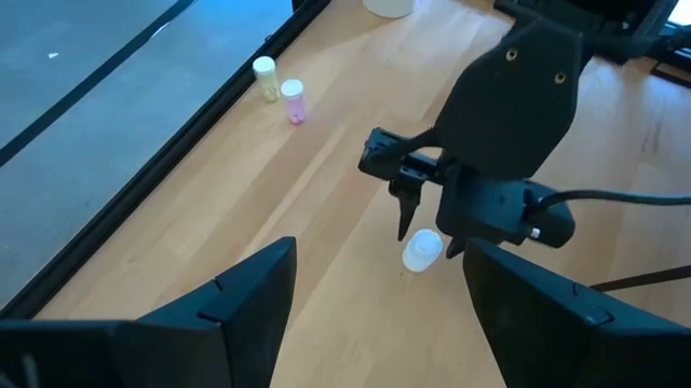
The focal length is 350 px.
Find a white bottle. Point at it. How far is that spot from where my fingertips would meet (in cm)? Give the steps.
Where the fingertips would meet: pixel (381, 258), depth ≈ 11.0 cm
White bottle: pixel (421, 250), depth ≈ 34.9 cm
Ahead = object depth − fingertip depth = 34.9 − 11.0 = 23.9 cm
Right of the fingertips ≈ 6.3 cm
Down from the fingertips ≈ 3.4 cm
Distance = √(ahead² + right² + down²) = √(23.9² + 6.3² + 3.4²) = 24.9 cm
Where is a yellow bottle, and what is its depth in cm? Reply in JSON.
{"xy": [265, 78], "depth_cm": 45.9}
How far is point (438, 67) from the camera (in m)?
0.539
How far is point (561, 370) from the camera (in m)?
0.065
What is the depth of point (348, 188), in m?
0.447
